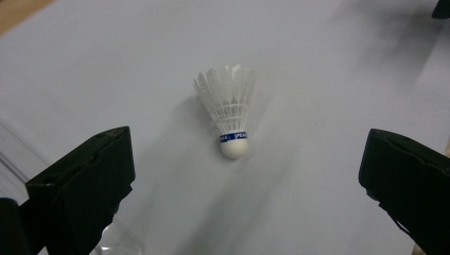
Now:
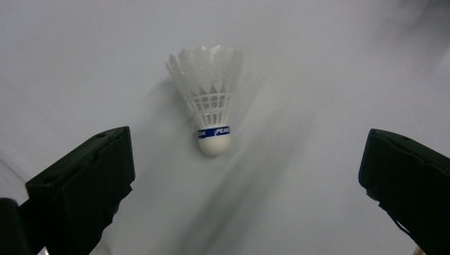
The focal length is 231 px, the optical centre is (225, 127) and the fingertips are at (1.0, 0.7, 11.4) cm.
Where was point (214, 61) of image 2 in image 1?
[235, 77]
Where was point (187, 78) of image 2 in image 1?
[213, 91]
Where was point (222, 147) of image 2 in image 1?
[241, 150]
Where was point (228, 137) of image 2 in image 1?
[246, 141]
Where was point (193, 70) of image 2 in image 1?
[218, 85]
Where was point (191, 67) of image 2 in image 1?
[217, 82]
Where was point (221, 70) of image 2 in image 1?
[240, 85]
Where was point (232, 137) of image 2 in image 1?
[249, 143]
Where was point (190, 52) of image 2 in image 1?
[216, 70]
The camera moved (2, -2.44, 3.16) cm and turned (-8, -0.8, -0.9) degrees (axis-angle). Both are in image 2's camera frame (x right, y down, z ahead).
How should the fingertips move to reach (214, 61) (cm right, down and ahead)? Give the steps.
In image 1: (235, 77)
Lens distortion: small
Corrected for the turn = (235, 77) rotated by (8, 0.8, 0.9) degrees = (240, 42)
Parallax in x = 240 - 214 = 26 px
Pixels from centre = 240 - 225 = 15 px
Depth = (focal length * move right - pixels from centre * move ahead) / parallax = (231 * 2 - 15 * 3.16) / 26 = (462 - 47.4) / 26 = 414.6 / 26 = 15.9 cm
Right of the camera = (x - centre x) * depth / focal length = (214 - 225) * 15.9 / 231 = -0.8 cm
Down from the camera = (y - centre y) * depth / focal length = (61 - 127) * 15.9 / 231 = -4.5 cm
Offset = (right, down, depth) - fingertips = (-0.8, -4.5, 15.9) - (1.0, 0.7, 11.4) = (-1.8, -5.2, 4.5) cm
Is that point where the fingertips would close? no
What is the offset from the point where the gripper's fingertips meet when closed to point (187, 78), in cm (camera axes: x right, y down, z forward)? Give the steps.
In image 1: (213, 91)
Lens distortion: small
Corrected for the turn = (213, 91) rotated by (8, 0.8, 0.9) degrees = (217, 57)
Parallax in x = 217 - 187 = 30 px
Pixels from centre = 217 - 225 = -8 px
Depth = (focal length * move right - pixels from centre * move ahead) / parallax = (231 * 2 - (-8) * 3.16) / 30 = (462 - (-25.28)) / 30 = 487.28 / 30 = 16.2 cm
Right of the camera = (x - centre x) * depth / focal length = (187 - 225) * 16.2 / 231 = -2.7 cm
Down from the camera = (y - centre y) * depth / focal length = (78 - 127) * 16.2 / 231 = -3.4 cm
Offset = (right, down, depth) - fingertips = (-2.7, -3.4, 16.2) - (1.0, 0.7, 11.4) = (-3.7, -4.1, 4.8) cm
Is that point where the fingertips would close? no
